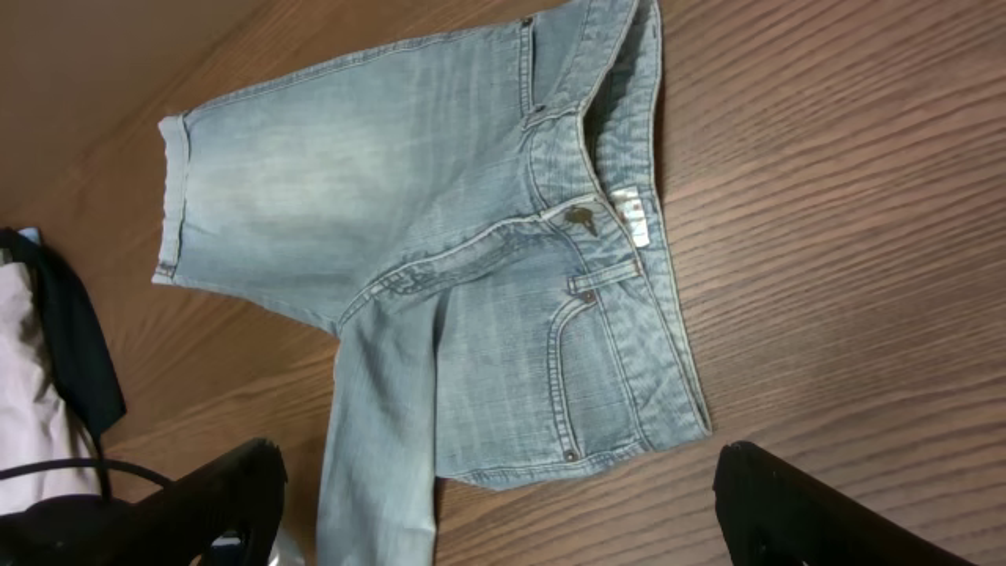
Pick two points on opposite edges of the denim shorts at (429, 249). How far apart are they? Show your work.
Real size ≈ 39.4 cm
Opposite edges: (383, 45), (484, 485)
Size in pixels = sqrt((484 - 383)^2 + (485 - 45)^2) = 451 px
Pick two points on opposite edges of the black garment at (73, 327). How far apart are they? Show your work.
Real size ≈ 6.1 cm
Opposite edges: (46, 338), (96, 319)
Size in pixels = sqrt((96 - 46)^2 + (338 - 319)^2) = 53 px
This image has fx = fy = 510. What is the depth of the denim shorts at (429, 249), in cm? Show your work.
Distance from the camera = focal length * real size / size in pixels = 510 * 39.4 / 451 = 44.6 cm
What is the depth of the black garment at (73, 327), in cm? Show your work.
Distance from the camera = focal length * real size / size in pixels = 510 * 6.1 / 53 = 58.7 cm
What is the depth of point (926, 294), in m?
0.30
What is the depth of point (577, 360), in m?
0.37
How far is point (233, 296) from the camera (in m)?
0.53
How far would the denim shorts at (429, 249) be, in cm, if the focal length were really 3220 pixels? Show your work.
Distance from the camera = focal length * real size / size in pixels = 3220 * 39.4 / 451 = 281.3 cm
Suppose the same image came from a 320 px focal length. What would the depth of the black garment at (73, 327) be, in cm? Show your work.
Distance from the camera = focal length * real size / size in pixels = 320 * 6.1 / 53 = 36.8 cm
